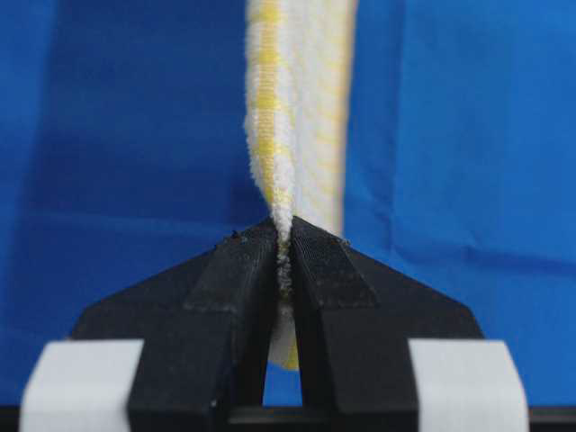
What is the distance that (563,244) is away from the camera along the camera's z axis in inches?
11.74

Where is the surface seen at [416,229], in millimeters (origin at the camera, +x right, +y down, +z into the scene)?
(71, 9, 293)

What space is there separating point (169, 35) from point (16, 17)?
0.261 ft

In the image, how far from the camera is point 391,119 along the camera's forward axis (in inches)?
11.83

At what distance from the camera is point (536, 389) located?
0.283m

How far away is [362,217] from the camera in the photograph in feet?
0.954

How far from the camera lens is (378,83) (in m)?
0.303

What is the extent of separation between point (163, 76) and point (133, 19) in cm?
3.7

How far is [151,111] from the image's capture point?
292 millimetres

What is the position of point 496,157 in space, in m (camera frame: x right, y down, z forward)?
(0.116, -0.029, 0.304)

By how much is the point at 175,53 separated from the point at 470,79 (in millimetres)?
158

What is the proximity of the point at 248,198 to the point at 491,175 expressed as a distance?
0.129 m

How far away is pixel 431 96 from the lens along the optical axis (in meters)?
0.304

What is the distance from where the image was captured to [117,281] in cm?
27.4
